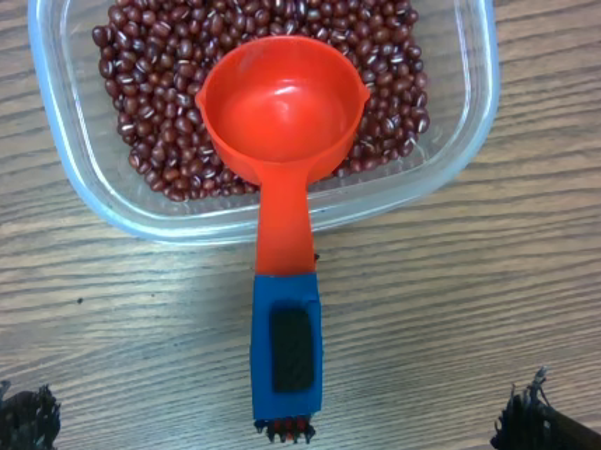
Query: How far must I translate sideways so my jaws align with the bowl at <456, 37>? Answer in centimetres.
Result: Right by 6.5 cm
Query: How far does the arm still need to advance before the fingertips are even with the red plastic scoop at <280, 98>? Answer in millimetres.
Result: 141 mm
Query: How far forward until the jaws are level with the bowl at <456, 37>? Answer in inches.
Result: 4.6 in
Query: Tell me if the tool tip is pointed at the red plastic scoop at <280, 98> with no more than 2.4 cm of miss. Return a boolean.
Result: False
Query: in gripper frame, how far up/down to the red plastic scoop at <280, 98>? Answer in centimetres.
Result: Up by 4.8 cm
